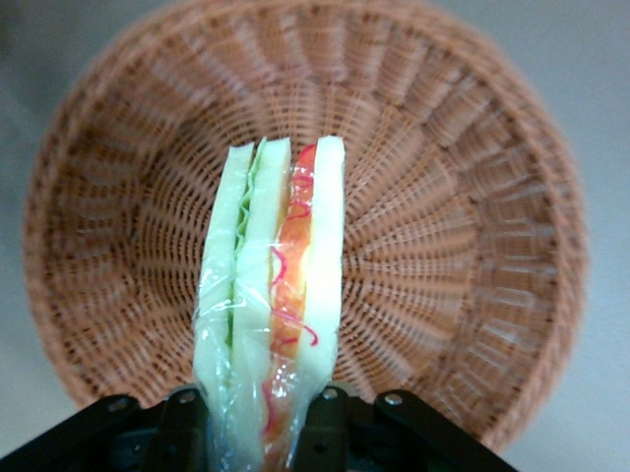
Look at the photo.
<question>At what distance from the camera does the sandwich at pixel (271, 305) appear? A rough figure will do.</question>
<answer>Close to 0.12 m.</answer>
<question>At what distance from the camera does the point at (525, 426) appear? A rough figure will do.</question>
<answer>Close to 0.20 m.</answer>
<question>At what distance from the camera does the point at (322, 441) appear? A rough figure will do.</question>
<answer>Close to 0.09 m.</answer>
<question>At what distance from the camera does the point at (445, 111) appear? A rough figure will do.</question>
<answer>Close to 0.20 m.</answer>
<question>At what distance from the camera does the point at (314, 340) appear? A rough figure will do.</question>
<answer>Close to 0.12 m.</answer>
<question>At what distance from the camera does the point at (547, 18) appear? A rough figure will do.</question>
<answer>Close to 0.22 m.</answer>
